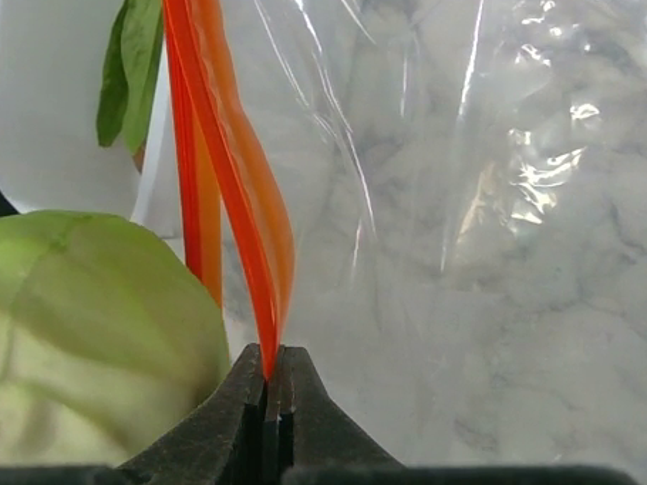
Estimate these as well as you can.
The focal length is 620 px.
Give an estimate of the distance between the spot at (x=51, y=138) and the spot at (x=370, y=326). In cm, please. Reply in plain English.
The actual distance between the spot at (x=51, y=138) and the spot at (x=370, y=326) is close to 33.6 cm.

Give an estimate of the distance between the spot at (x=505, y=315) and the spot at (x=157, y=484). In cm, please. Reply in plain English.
The actual distance between the spot at (x=505, y=315) and the spot at (x=157, y=484) is close to 27.2 cm.

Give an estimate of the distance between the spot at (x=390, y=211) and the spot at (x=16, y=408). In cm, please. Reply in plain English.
The actual distance between the spot at (x=390, y=211) and the spot at (x=16, y=408) is close to 27.3 cm.

